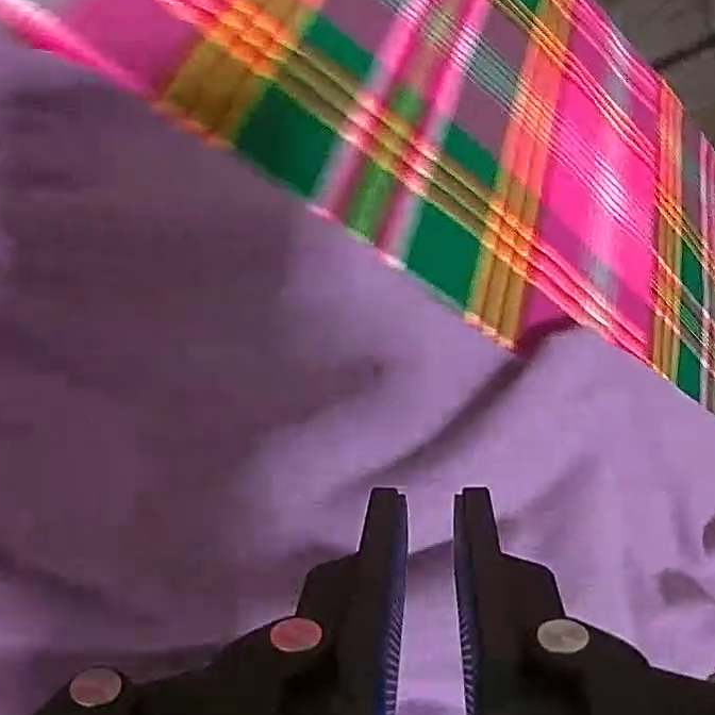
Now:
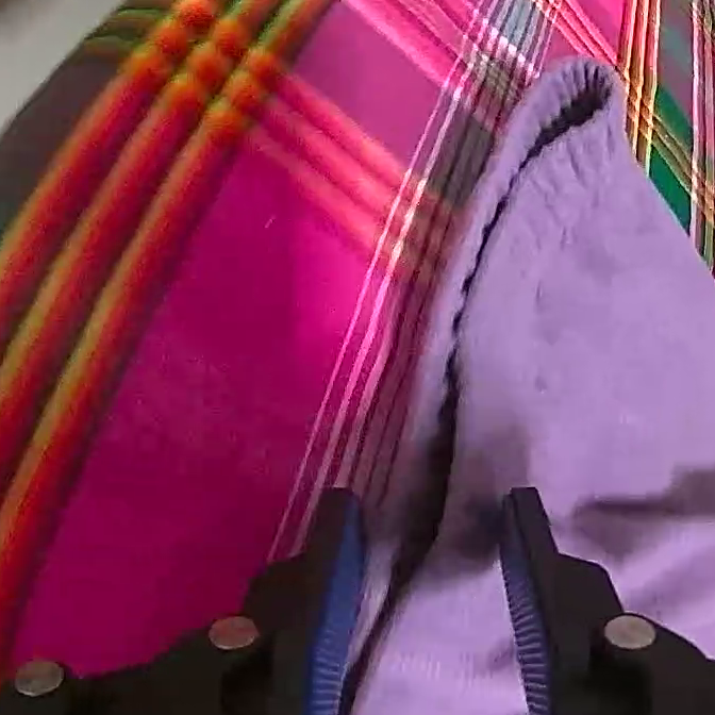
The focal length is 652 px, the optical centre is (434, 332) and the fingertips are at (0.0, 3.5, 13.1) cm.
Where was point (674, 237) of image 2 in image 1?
[225, 186]
